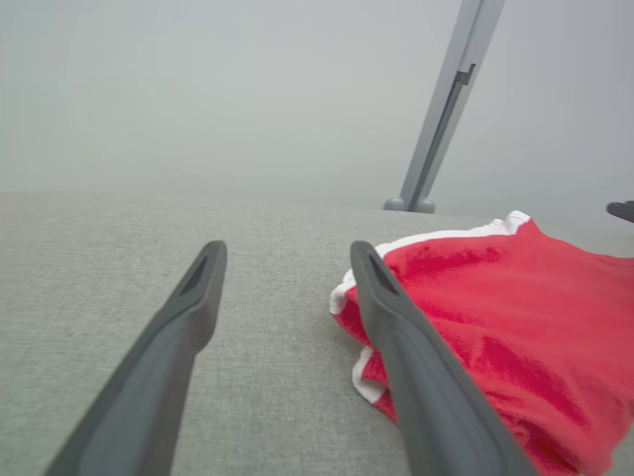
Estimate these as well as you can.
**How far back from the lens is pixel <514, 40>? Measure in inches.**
Depth: 21.1 inches.

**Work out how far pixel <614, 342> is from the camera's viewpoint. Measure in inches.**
8.0 inches.

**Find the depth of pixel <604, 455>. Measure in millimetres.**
The camera is 140 millimetres from pixel <604, 455>.

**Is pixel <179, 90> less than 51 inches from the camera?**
yes

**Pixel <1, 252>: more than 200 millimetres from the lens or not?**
yes

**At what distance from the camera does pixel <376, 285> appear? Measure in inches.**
Approximately 3.5 inches.

